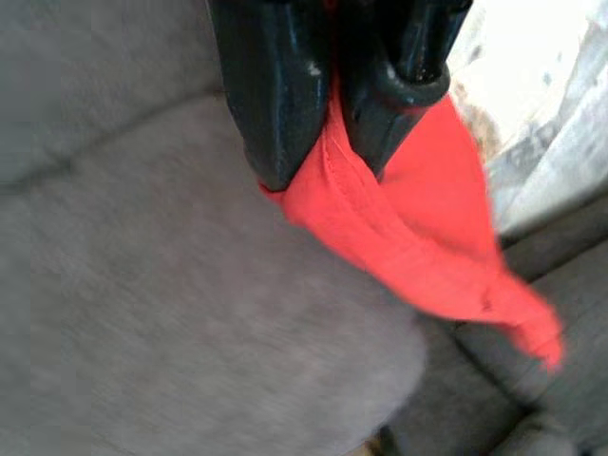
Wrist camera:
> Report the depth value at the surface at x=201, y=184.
Somewhere near 8.0 in.
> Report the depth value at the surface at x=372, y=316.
Somewhere near 9.2 in.
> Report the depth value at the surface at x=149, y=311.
Somewhere near 7.5 in.
